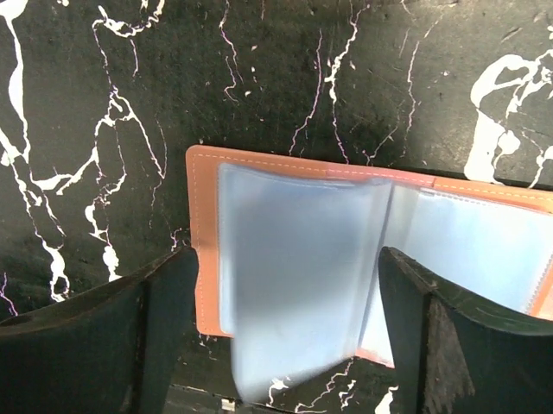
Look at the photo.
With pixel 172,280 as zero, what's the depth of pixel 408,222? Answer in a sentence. The gap is 3.0 centimetres.
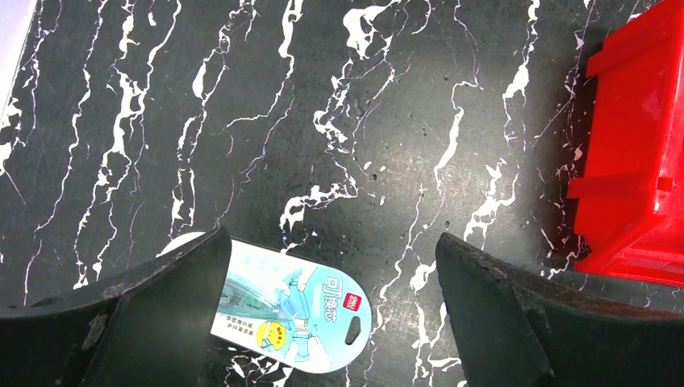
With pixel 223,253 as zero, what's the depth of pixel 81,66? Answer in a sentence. The gap is 13.5 centimetres.
